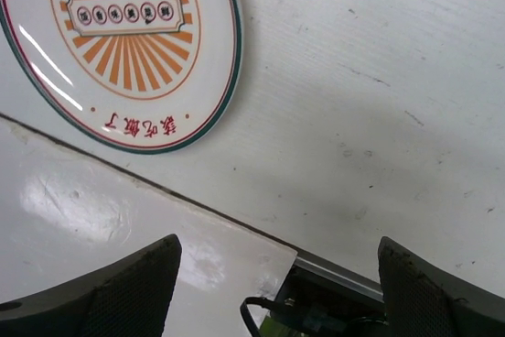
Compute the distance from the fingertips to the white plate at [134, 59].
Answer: 20.1 cm
